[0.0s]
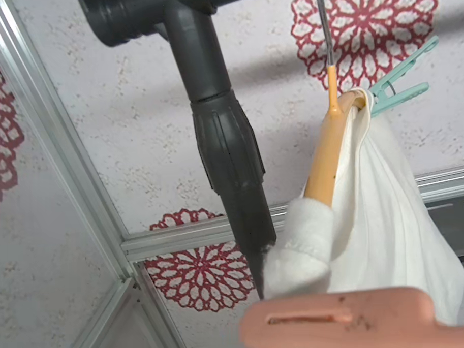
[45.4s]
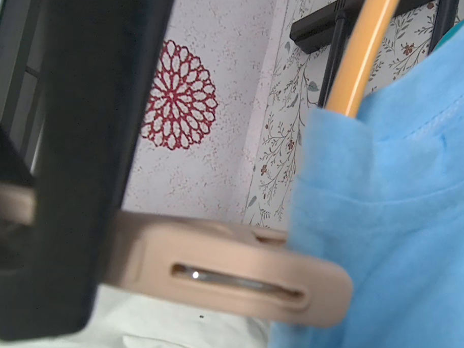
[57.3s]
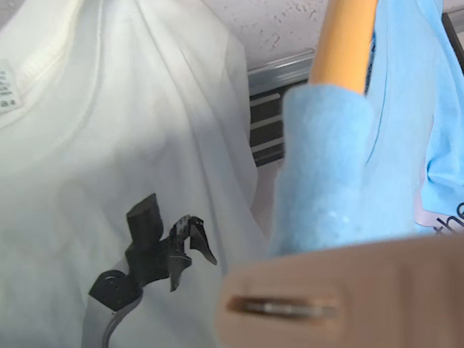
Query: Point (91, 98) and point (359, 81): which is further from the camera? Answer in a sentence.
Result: Looking at point (91, 98) and point (359, 81), the one further back is point (91, 98).
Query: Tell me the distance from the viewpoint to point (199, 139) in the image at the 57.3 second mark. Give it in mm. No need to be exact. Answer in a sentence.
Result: The camera depth at point (199, 139) in the image at the 57.3 second mark is 288 mm.
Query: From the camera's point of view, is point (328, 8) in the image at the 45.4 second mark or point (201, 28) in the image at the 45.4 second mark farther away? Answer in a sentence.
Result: Of the two, point (201, 28) in the image at the 45.4 second mark and point (328, 8) in the image at the 45.4 second mark, the farther is point (201, 28) in the image at the 45.4 second mark.
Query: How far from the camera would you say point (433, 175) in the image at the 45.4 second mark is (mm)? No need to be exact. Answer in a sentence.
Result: The camera sees point (433, 175) in the image at the 45.4 second mark at a depth of 98 mm.
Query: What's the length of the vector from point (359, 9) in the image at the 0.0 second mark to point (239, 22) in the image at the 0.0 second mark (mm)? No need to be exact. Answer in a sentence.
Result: The estimated distance from point (239, 22) in the image at the 0.0 second mark to point (359, 9) in the image at the 0.0 second mark is 137 mm.
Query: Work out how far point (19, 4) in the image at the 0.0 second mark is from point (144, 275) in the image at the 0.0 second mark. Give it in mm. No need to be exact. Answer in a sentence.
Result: The segment joining point (19, 4) in the image at the 0.0 second mark and point (144, 275) in the image at the 0.0 second mark has a length of 382 mm.
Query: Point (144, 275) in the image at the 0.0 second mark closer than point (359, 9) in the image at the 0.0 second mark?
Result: No
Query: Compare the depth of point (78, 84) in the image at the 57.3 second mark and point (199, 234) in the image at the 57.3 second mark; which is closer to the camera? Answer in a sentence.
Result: Of point (78, 84) in the image at the 57.3 second mark and point (199, 234) in the image at the 57.3 second mark, the camera is closer to point (78, 84) in the image at the 57.3 second mark.
